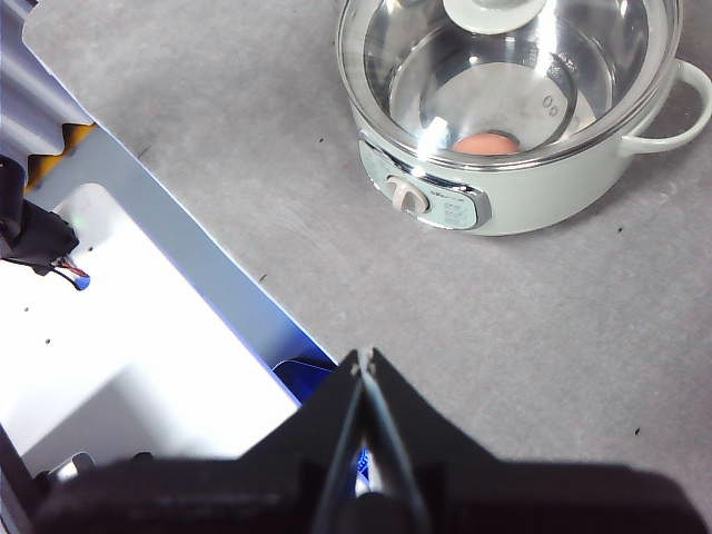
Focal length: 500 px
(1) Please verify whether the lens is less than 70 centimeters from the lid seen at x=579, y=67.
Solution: Yes.
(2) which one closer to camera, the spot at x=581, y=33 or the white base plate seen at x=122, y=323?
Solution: The spot at x=581, y=33.
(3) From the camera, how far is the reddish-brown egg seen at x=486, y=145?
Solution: 44.9 centimeters.
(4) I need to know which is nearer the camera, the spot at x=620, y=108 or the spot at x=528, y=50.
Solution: The spot at x=620, y=108.
